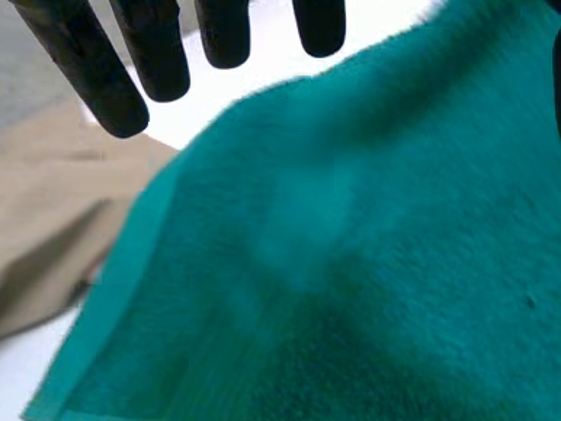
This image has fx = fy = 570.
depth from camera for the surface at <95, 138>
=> 41.3 centimetres.
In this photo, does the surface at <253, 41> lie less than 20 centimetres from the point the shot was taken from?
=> No.
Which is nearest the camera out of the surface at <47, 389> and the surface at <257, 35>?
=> The surface at <47, 389>.
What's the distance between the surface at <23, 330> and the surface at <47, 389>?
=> 5.0 centimetres.
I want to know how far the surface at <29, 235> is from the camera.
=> 27.3 centimetres.
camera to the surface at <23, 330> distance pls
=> 27.4 centimetres.
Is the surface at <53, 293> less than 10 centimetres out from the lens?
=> No.
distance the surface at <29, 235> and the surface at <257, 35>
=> 35.3 centimetres.
